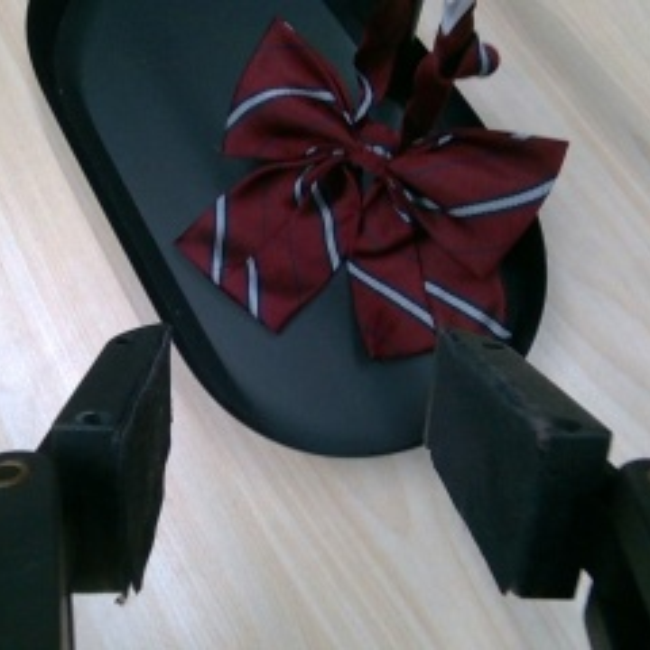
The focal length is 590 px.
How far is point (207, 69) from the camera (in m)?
0.293
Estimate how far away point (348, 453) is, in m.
0.247
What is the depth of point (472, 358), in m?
0.090
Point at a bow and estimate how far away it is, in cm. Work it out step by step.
Location: (402, 207)
Opposite edges: (230, 122), (533, 213)
Size in the image = sqrt((533 - 230)^2 + (213 - 122)^2) = 316 px
True size ≈ 12.7 cm
Depth = focal length * true size / size in the image = 590 * 12.7 / 316 = 23.7 cm
